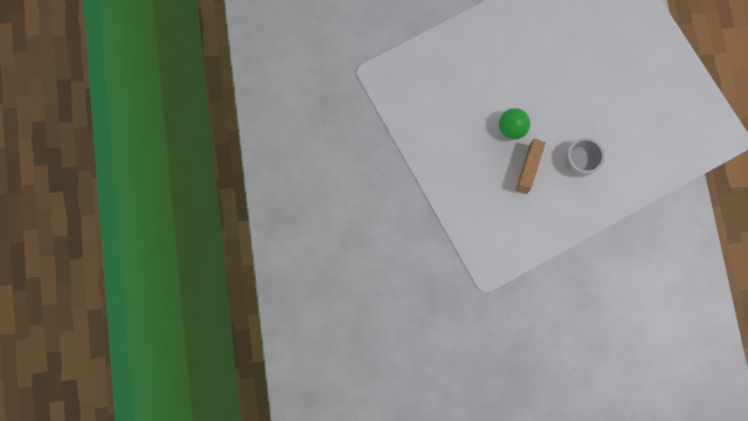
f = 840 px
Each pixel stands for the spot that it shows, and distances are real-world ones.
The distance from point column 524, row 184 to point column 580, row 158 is 0.099 meters.
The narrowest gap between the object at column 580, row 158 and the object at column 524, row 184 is 0.032 meters.
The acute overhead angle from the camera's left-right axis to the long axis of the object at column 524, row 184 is 71 degrees.
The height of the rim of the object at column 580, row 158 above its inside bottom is 0.028 meters.
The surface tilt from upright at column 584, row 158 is 90 degrees.
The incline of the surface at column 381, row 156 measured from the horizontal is 0 degrees.
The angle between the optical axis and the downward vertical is 11 degrees.
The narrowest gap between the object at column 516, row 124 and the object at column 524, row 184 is 0.012 meters.
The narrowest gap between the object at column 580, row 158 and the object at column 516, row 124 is 0.058 meters.
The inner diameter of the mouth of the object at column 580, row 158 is 0.042 meters.
